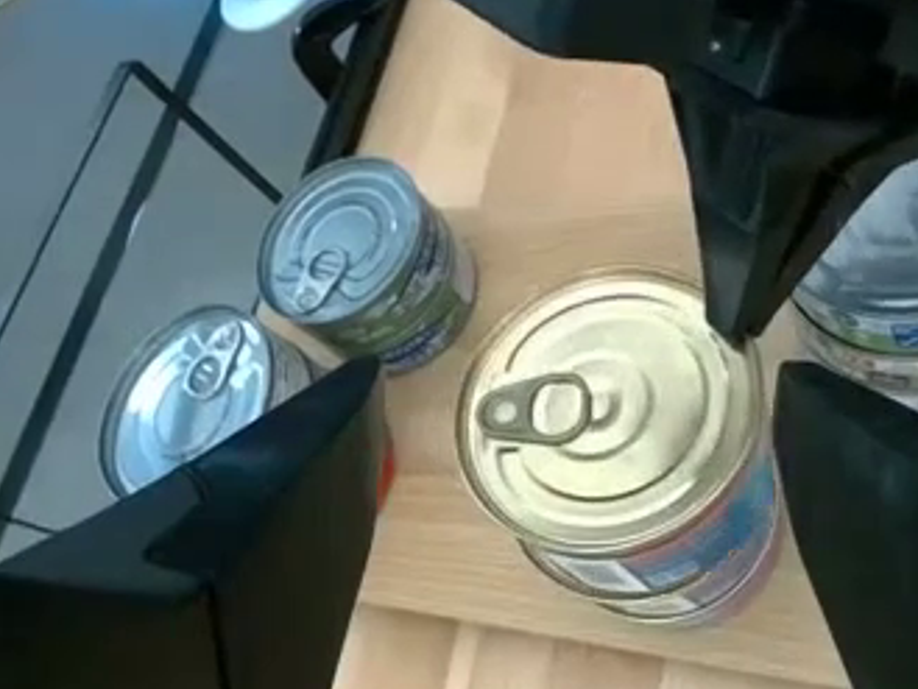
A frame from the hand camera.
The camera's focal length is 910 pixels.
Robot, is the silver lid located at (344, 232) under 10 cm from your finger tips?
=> no
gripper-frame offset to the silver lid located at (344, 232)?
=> left: 7.7 cm / down: 7.4 cm / forward: 29.2 cm
